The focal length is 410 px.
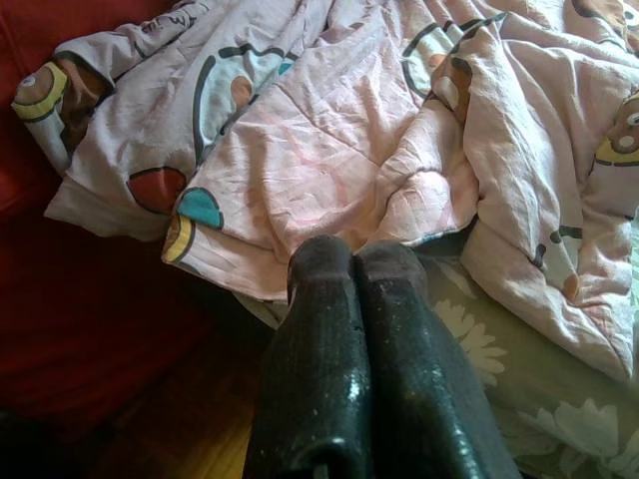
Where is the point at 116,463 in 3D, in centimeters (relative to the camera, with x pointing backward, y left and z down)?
(-74.8, 37.8, 40.9)

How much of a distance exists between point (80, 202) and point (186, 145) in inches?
4.72

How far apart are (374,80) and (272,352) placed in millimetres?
490

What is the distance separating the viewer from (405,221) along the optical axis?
316 mm

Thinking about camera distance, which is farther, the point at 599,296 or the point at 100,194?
the point at 100,194

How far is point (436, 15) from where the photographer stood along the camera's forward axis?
1.879 ft

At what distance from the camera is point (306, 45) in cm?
49.4

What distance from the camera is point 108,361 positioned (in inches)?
27.47

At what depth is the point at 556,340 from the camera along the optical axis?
0.33 m

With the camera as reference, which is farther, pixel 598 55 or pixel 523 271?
pixel 598 55

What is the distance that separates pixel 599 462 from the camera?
1.201 ft

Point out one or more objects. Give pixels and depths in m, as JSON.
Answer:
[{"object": "quilt", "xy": [329, 151], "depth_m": 0.439}]

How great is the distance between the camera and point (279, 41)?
1.561 feet

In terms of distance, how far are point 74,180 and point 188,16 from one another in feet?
0.74

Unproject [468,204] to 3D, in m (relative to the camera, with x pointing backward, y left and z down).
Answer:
(-0.354, -0.131, -0.035)

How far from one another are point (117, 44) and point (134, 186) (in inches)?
5.93

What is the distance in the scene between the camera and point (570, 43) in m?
0.40

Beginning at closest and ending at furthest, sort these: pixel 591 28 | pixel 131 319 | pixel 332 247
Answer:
pixel 332 247 < pixel 591 28 < pixel 131 319
